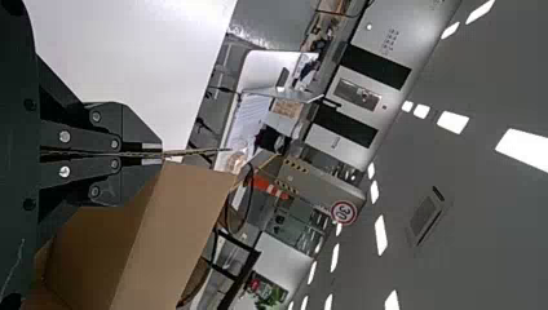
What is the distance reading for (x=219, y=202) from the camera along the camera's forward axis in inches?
14.11

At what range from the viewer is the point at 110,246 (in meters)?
0.277

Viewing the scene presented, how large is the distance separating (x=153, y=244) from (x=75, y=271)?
0.088 metres

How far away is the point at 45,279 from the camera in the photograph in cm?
31.7

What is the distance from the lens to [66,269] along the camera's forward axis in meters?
0.301

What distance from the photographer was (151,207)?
0.272 meters

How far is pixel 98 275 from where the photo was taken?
0.281 meters

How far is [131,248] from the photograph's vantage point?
0.888 feet

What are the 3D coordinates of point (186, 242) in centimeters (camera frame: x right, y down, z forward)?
(-10.7, 10.8, 33.9)

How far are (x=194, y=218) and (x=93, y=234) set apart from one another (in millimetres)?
102

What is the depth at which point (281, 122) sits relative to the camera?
1403mm

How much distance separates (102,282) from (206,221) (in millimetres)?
122

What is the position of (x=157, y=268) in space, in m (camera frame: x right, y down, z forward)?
(-0.134, 0.131, 0.317)

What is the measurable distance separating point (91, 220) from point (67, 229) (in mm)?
38

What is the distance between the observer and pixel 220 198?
358 millimetres

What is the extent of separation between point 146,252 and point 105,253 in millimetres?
38

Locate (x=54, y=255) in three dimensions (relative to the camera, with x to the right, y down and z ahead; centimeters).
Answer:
(-24.6, 11.4, 31.0)
